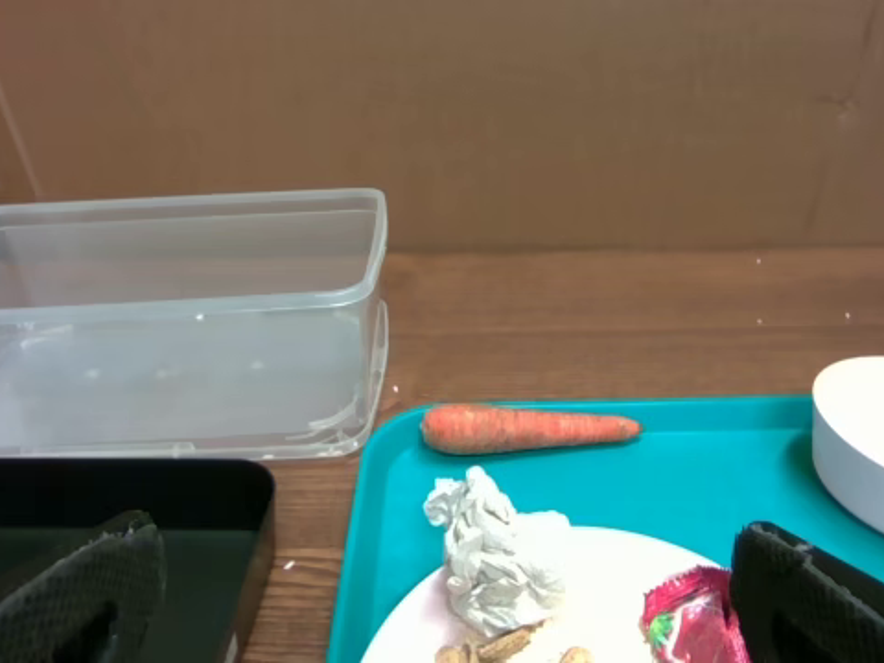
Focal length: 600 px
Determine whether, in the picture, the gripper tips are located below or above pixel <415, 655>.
above
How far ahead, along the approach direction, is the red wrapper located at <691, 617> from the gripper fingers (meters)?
about 0.088 meters
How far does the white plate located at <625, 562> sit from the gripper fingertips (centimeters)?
about 20.6 centimeters
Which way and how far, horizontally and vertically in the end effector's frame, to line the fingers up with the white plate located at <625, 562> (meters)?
right by 0.080 meters, then down by 0.141 meters
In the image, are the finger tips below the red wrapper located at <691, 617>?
no
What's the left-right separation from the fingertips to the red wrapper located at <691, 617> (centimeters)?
right by 9.4 centimeters
